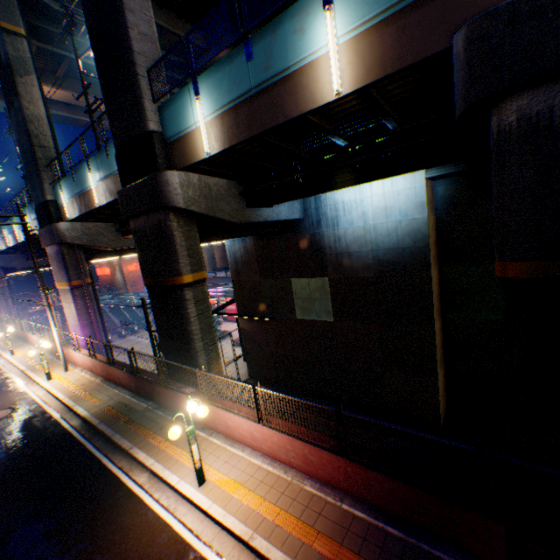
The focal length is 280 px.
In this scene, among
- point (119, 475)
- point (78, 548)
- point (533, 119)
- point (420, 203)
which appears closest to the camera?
point (533, 119)

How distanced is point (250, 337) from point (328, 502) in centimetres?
1802

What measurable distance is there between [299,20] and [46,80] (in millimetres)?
32242

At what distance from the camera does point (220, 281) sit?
43.4 metres

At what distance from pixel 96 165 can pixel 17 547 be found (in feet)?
51.6

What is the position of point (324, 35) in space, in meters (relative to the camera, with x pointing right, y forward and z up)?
(1.08, 6.86, 5.99)

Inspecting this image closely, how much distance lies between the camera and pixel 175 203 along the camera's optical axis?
1105cm

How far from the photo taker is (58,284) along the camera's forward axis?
2170 cm

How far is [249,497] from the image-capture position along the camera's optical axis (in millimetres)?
6891

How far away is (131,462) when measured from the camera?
8938 millimetres

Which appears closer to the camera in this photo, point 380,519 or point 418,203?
point 380,519

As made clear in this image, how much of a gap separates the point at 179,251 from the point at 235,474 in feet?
26.9

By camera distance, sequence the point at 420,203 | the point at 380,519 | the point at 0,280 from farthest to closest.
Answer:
the point at 0,280 > the point at 420,203 > the point at 380,519

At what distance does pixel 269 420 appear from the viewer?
7.63 metres

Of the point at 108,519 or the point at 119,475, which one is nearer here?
the point at 108,519

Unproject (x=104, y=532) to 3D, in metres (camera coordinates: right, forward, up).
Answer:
(-4.26, 6.79, -6.12)

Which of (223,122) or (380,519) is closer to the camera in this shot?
(380,519)

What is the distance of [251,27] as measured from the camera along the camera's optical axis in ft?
25.6

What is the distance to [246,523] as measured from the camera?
20.6 feet

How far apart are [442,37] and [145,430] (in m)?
13.9

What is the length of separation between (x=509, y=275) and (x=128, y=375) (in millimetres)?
14506

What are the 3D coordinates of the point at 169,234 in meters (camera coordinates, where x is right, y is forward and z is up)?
(-4.55, 11.50, 1.89)

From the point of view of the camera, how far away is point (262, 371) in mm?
24125
